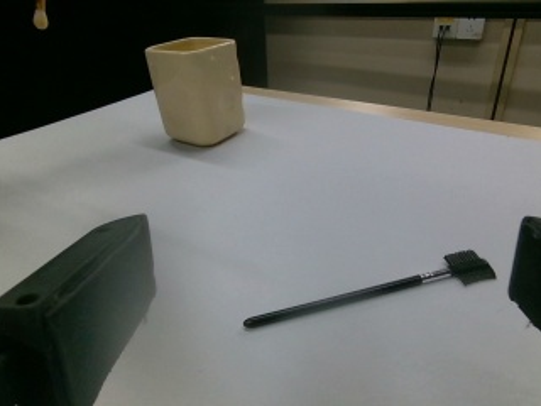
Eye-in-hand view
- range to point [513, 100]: 130 cm.
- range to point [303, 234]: 29 cm.
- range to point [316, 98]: 64 cm.
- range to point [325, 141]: 43 cm.
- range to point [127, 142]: 49 cm.
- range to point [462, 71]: 134 cm.
